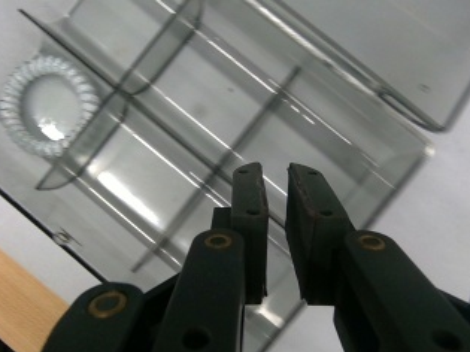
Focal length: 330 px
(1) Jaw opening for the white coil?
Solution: ~4.7 centimetres
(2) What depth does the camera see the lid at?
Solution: ~16.4 centimetres
